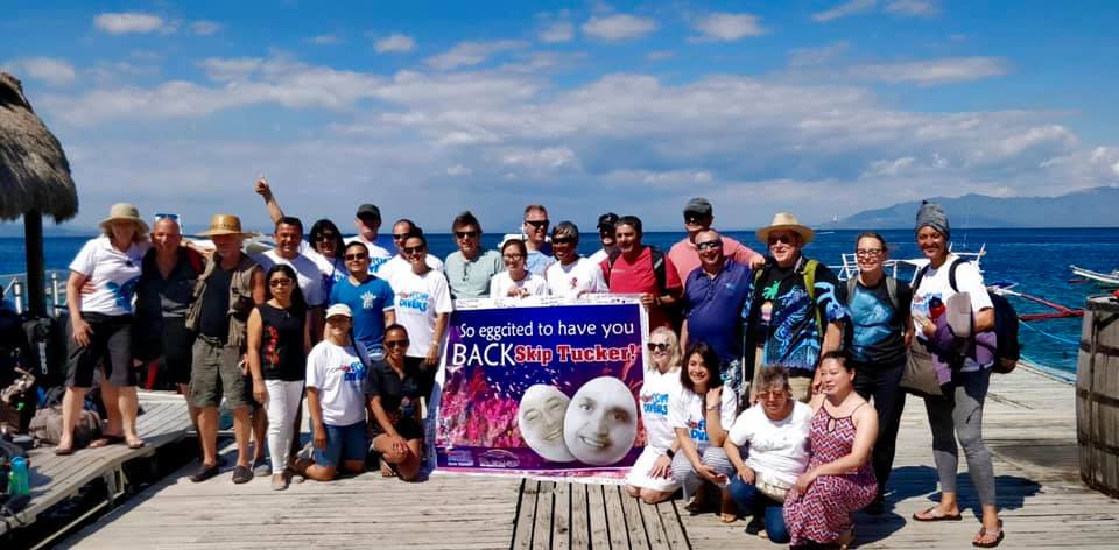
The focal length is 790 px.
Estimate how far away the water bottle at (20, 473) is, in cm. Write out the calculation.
Edge pixels: (19, 455), (19, 496)
True span ≈ 22.8 cm
Apparent span = 496 − 455 = 41 px
Depth = focal length × true span ÷ apparent span = 790 × 22.8 ÷ 41 = 439.3 cm
